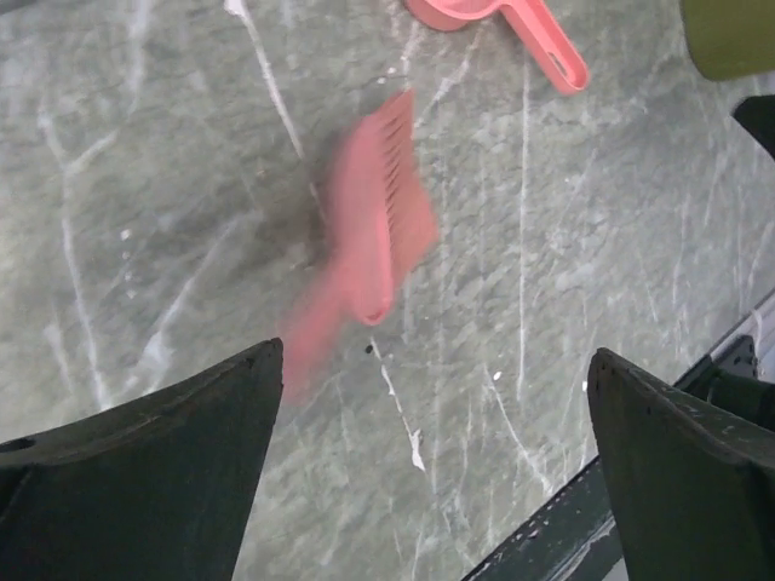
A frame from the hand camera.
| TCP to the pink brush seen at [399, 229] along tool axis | 16 centimeters. |
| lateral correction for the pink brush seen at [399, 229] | Left. |
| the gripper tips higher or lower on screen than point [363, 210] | Lower. |
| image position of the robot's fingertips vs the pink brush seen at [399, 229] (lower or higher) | Lower. |
